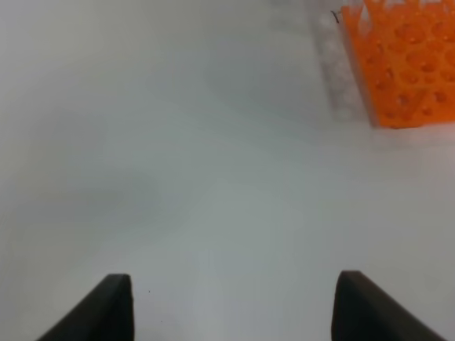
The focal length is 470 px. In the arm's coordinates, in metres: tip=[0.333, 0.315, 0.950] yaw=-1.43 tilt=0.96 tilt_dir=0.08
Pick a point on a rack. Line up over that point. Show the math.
Rack: at (405, 63)
Spot straight below the gripper: below the picture
Error right in the picture: about 0.182 m
Error up in the picture: about 0.286 m
Picture right, in the arm's axes = (cos(yaw), sin(yaw)) = (cos(-1.43), sin(-1.43)) = (0.140, -0.990)
Picture up, in the arm's axes = (-sin(yaw), cos(yaw)) = (0.990, 0.140)
Move = error right * picture right + error up * picture up = 0.182 * (0.140, -0.990) + 0.286 * (0.990, 0.140) = (0.309, -0.140) m
New position = tip + move = (0.333, 0.315) + (0.309, -0.140) = (0.642, 0.175) m
Distance to move = sqrt(0.309^2 + (-0.140)^2) = 0.339 m
Lined up to begin with (within 0.02 m)? 0.339 >= 0.02, so no
